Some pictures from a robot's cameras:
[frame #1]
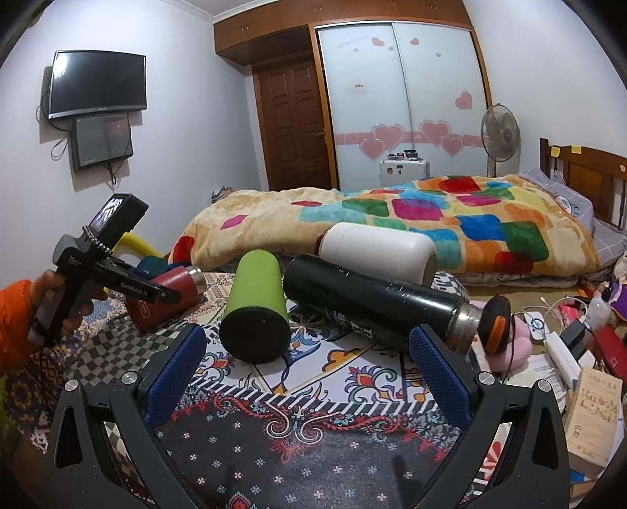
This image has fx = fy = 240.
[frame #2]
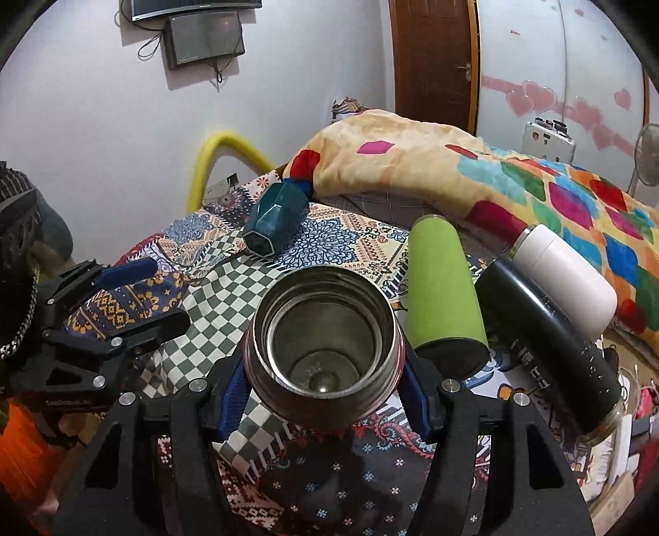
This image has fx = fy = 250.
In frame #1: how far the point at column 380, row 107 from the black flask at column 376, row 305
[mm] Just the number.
2104
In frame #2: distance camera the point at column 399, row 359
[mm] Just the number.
88
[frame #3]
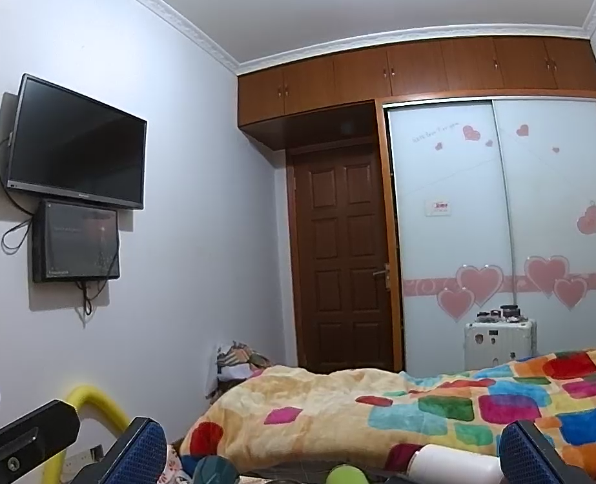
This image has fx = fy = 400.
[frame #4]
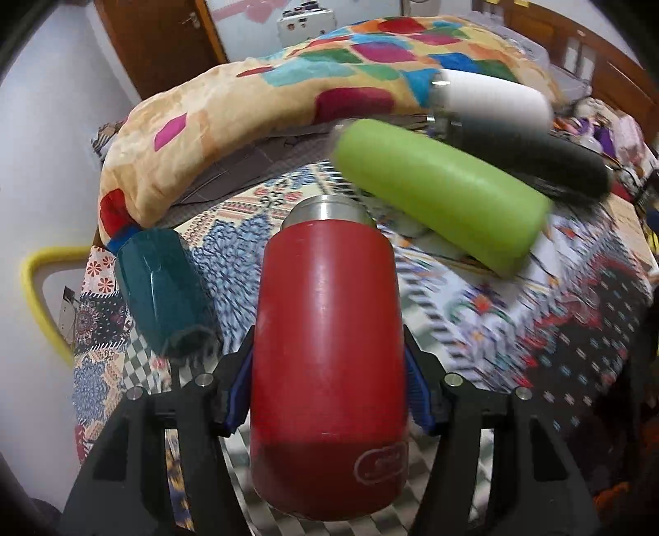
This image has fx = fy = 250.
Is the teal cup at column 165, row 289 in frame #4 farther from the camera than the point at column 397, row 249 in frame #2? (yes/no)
No.
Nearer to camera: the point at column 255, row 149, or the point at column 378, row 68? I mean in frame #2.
point at column 255, row 149
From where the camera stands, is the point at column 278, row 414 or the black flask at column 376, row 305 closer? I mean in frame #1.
point at column 278, row 414
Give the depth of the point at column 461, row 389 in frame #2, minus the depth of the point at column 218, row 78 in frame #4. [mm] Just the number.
-487
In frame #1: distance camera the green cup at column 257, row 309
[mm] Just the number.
195
